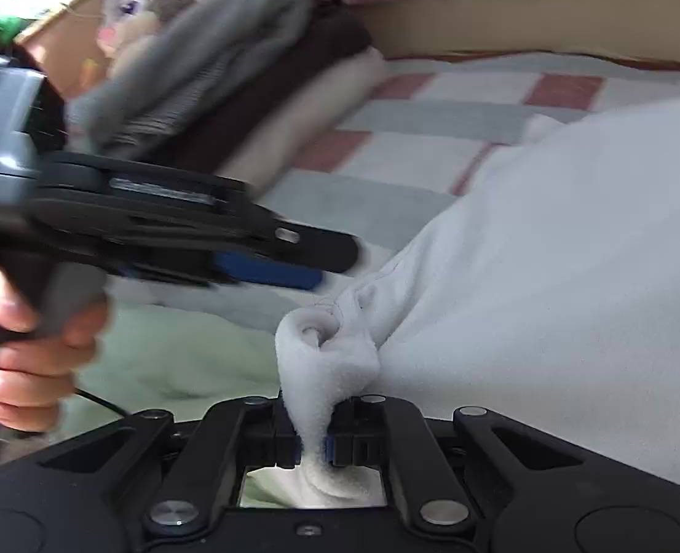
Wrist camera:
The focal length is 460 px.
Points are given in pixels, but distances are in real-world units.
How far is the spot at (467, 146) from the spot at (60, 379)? Straight line: 13.3 in.
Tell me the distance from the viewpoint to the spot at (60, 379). Somewhere near 7.0 in.
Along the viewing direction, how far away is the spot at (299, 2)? Approximately 15.7 in.
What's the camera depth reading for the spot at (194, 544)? 2.0 in from the camera.
